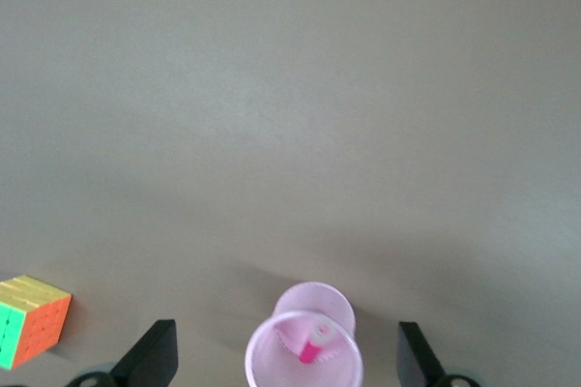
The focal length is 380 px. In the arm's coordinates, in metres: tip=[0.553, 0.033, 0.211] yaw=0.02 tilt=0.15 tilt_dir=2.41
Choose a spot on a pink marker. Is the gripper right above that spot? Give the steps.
Pink marker: pixel (318, 333)
Going straight down, the gripper lands at: (324, 266)
Error right in the image ≈ -0.004 m
Error up in the image ≈ -0.059 m
Image right, in the arm's axes = (cos(yaw), sin(yaw)) = (cos(0.02), sin(0.02)) = (1.000, 0.020)
Image up, in the arm's axes = (-sin(yaw), cos(yaw)) = (-0.020, 1.000)
Move = error right × image right + error up × image up = -0.004 × (1.000, 0.020) + (-0.059) × (-0.020, 1.000) = (-0.003, -0.059) m
Goal = tip + move = (0.553, 0.033) + (-0.003, -0.059) = (0.550, -0.026) m
Length of the move = √((-0.003)² + (-0.059)²) = 0.059 m
Lined up (within 0.02 m)? 0.059 ≥ 0.02, so no
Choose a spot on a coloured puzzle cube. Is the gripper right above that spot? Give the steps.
Coloured puzzle cube: pixel (32, 305)
Going straight down, the gripper lands at: (324, 266)
Error right in the image ≈ -0.280 m
Error up in the image ≈ -0.031 m
Image right, in the arm's axes = (cos(yaw), sin(yaw)) = (cos(0.02), sin(0.02)) = (1.000, 0.020)
Image up, in the arm's axes = (-sin(yaw), cos(yaw)) = (-0.020, 1.000)
Move = error right × image right + error up × image up = -0.280 × (1.000, 0.020) + (-0.031) × (-0.020, 1.000) = (-0.279, -0.037) m
Goal = tip + move = (0.553, 0.033) + (-0.279, -0.037) = (0.274, -0.004) m
Length of the move = √((-0.279)² + (-0.037)²) = 0.281 m
Lined up (within 0.02 m)? 0.281 ≥ 0.02, so no
